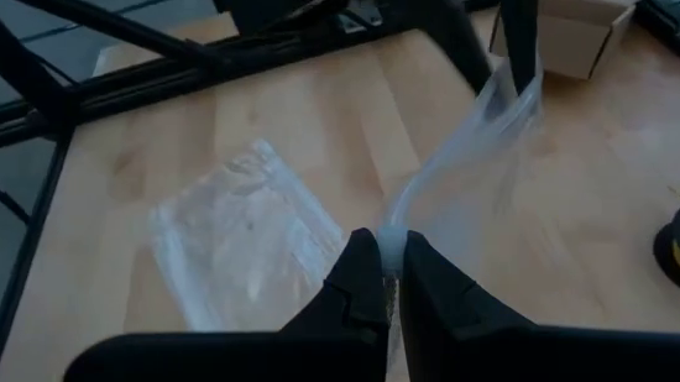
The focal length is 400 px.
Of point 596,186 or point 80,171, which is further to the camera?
point 80,171

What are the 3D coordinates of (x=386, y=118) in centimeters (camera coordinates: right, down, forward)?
(5.2, -8.1, 44.4)

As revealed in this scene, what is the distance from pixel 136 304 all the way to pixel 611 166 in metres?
0.450

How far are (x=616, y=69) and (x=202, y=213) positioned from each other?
0.466 meters

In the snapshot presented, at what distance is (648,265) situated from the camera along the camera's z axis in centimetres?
30.3

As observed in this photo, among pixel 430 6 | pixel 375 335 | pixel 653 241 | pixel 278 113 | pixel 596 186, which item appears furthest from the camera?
pixel 278 113

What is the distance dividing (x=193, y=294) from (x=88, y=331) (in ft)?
0.327

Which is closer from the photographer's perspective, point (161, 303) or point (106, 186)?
point (161, 303)

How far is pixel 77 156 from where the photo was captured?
0.509 metres

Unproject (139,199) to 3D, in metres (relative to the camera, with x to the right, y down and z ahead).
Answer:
(-0.222, 0.009, 0.444)

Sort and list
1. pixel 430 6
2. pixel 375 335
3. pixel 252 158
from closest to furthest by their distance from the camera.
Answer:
pixel 375 335, pixel 430 6, pixel 252 158

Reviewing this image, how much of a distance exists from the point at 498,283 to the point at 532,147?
0.482ft

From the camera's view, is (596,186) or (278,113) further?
(278,113)

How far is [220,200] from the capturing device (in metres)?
0.419

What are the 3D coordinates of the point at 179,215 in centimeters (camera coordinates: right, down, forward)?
(-16.6, 2.6, 41.9)

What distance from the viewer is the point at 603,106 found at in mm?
397

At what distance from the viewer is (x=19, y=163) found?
0.525 m

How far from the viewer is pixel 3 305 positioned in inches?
15.61

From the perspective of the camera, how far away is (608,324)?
28.5cm

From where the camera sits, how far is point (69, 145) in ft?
1.729

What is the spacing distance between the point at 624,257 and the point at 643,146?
0.122m

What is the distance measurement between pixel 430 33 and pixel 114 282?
1.228 ft

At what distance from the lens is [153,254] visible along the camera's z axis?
0.398m
